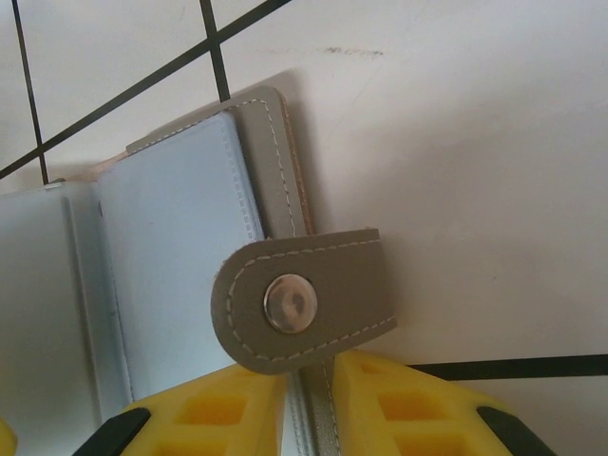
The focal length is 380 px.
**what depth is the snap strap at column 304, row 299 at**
Roughly 6.0 cm

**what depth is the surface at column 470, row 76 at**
Roughly 7.8 cm

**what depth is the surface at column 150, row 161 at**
Roughly 10.9 cm

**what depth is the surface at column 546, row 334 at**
Roughly 7.3 cm

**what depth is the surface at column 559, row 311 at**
Roughly 7.2 cm

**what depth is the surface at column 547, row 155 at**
Roughly 7.2 cm

